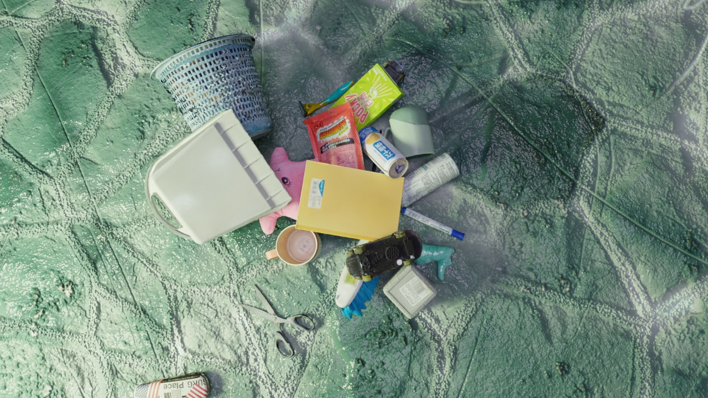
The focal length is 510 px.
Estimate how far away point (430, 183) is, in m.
1.055
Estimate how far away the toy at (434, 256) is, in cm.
108.3
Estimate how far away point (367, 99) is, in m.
1.082
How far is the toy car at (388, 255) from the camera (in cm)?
99.9
